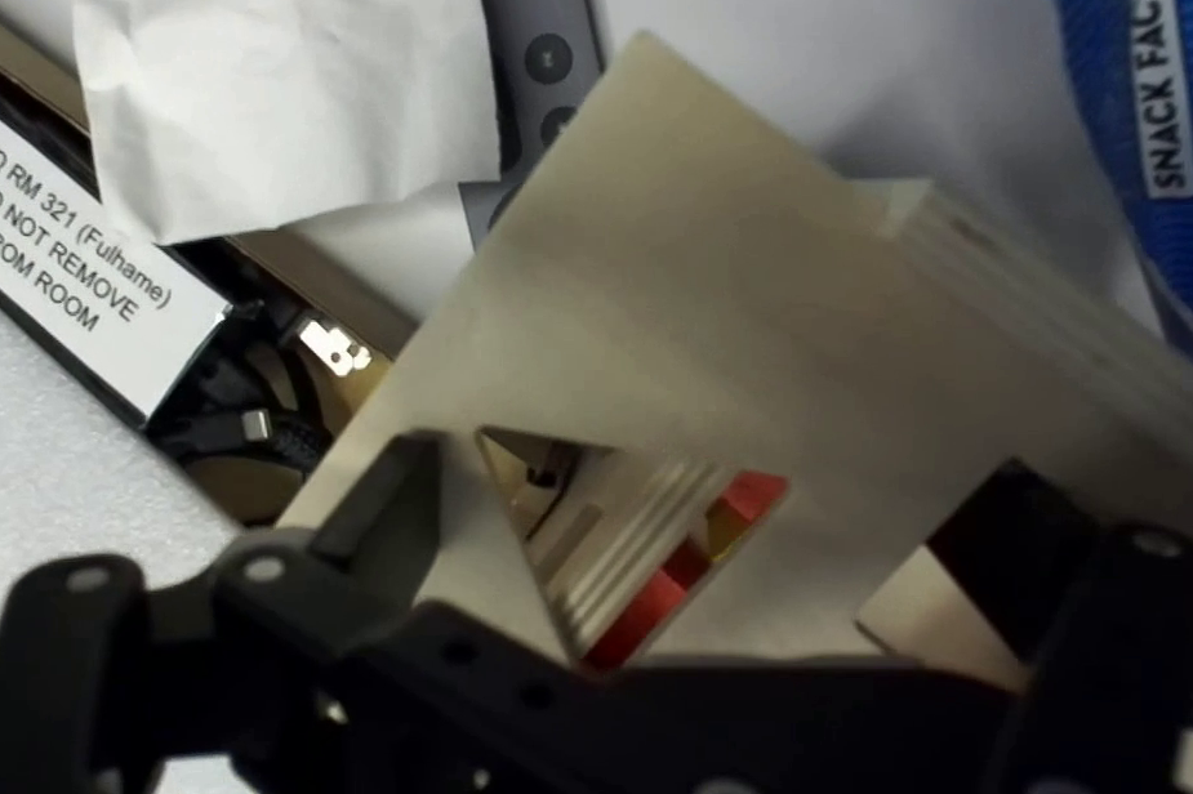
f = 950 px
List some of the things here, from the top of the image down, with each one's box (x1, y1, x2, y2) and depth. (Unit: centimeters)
- black cable: [277, 347, 324, 424], 27.5 cm
- black cable: [208, 351, 281, 409], 26.5 cm
- black cable: [267, 411, 333, 478], 26.6 cm

